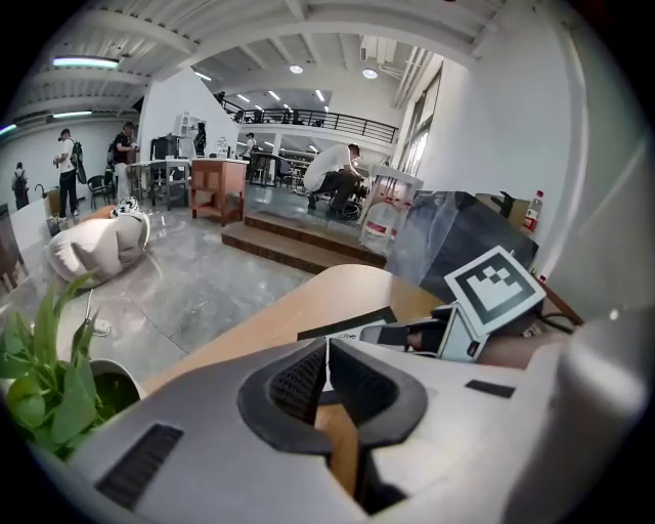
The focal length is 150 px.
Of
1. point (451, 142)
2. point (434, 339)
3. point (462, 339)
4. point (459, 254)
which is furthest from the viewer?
point (451, 142)

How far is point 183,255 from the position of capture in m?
1.02

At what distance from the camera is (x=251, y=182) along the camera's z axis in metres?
3.24

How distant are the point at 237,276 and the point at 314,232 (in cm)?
83.7

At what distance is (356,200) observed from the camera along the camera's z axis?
3173mm

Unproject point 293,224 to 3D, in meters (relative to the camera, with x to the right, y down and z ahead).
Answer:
(-0.351, -0.393, 1.600)

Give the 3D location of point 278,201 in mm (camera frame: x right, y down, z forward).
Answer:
(-692, -885, 2126)

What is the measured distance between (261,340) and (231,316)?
26.18 inches

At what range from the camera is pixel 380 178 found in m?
1.61

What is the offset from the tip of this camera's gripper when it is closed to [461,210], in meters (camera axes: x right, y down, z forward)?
(0.431, -0.221, 0.287)

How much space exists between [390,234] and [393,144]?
6.21m

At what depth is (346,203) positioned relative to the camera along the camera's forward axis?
1.89 metres

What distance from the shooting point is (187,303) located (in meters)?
0.69

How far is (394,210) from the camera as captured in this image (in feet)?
4.38

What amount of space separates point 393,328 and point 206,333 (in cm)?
83.9

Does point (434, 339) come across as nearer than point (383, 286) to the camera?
Yes

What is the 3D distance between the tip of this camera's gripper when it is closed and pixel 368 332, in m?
0.09

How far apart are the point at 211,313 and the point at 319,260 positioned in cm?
86.0

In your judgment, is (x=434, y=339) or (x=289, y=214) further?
(x=289, y=214)

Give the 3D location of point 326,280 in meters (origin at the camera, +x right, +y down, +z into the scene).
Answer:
(0.002, 0.053, 0.415)

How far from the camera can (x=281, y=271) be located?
1185 mm

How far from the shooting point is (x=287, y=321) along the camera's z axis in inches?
10.63

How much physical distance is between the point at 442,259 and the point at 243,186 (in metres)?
2.13

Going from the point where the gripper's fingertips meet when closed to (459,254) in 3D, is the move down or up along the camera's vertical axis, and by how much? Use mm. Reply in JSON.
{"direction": "up", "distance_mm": 79}

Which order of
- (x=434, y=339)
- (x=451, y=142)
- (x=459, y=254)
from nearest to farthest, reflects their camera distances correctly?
1. (x=434, y=339)
2. (x=459, y=254)
3. (x=451, y=142)

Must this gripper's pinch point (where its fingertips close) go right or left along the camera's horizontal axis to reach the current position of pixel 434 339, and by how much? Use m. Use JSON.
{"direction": "right", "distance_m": 0.094}

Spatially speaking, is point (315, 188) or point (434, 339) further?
point (315, 188)
